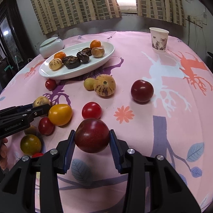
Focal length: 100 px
I'm curious how wide the dark red plum at (92, 135) is.
The physical width of the dark red plum at (92, 135) comes out to 3.7 cm.
